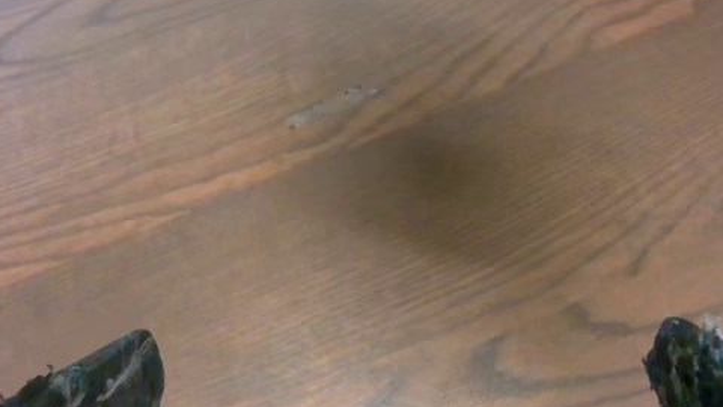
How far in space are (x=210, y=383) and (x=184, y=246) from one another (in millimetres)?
108

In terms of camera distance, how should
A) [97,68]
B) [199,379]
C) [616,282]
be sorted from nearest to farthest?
[616,282], [199,379], [97,68]

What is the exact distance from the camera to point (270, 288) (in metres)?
0.37

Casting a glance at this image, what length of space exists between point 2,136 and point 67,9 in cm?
14.8

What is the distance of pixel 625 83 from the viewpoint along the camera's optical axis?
15.19 inches

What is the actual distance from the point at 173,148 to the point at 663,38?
42.9 cm

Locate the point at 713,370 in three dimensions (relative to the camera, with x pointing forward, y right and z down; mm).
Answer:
(73, 56, 26)

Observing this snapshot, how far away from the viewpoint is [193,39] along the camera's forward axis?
47.4 cm

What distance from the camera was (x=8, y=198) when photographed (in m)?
0.44

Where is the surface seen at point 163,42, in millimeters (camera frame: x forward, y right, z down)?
(478, -189, -154)

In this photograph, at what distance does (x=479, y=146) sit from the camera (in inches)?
15.17

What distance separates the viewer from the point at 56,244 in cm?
41.2

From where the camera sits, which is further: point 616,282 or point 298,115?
point 298,115

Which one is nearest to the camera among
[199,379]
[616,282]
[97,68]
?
[616,282]

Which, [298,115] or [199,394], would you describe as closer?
[199,394]

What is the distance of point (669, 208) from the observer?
0.34 meters

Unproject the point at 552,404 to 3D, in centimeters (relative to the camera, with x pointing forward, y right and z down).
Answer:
(31.1, 12.4, 13.1)

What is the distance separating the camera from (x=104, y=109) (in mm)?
458

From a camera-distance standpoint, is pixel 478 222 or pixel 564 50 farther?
pixel 564 50

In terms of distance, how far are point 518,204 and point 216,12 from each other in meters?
0.34

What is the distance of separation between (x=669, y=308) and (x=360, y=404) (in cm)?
22.0

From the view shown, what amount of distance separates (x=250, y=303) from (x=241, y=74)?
0.686 ft

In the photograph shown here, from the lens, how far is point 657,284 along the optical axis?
32.6cm
